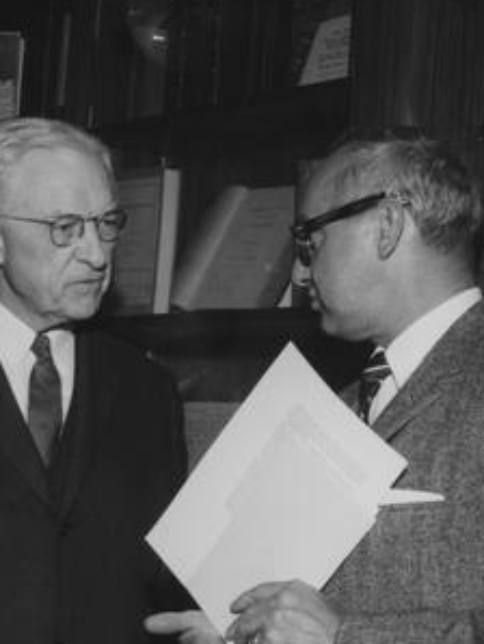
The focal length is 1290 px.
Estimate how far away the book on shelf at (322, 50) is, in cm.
271.7
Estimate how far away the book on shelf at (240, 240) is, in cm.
290.0
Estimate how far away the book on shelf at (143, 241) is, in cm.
304.7
